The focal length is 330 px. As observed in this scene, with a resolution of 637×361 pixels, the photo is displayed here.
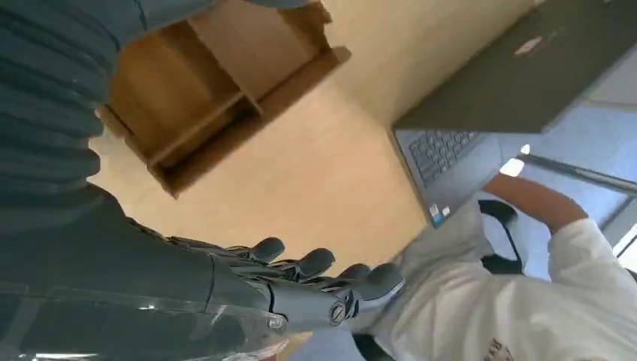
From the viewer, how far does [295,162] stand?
0.473 m

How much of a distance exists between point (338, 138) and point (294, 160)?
7.5 centimetres

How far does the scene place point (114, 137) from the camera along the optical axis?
1.162 feet

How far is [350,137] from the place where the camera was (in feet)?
1.638

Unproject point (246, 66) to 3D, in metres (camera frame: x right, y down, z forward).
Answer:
(-0.074, -0.118, 0.329)

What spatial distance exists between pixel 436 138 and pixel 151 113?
45.4 centimetres

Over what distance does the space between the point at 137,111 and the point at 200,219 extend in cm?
17.6

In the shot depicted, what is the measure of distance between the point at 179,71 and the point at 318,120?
203 millimetres

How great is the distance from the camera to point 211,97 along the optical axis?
1.055ft

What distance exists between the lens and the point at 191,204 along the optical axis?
42.3cm

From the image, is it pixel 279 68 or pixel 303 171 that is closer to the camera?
pixel 279 68

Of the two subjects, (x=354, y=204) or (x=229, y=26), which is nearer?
(x=229, y=26)

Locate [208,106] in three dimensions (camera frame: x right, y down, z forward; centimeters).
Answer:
(-10.9, -7.6, 32.1)

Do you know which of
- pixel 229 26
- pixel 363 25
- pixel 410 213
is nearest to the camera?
pixel 229 26

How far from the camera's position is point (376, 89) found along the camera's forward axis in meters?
0.488

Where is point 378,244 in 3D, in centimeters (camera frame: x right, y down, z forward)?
(11.3, 11.9, 62.3)

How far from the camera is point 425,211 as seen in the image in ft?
2.147

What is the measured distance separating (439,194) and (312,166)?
29.9 centimetres

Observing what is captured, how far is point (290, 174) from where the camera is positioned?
1.566ft

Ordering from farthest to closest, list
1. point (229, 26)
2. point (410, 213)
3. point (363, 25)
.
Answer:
point (410, 213) > point (363, 25) > point (229, 26)

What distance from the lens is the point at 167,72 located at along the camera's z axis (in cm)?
30.8

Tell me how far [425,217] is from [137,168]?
0.522 meters
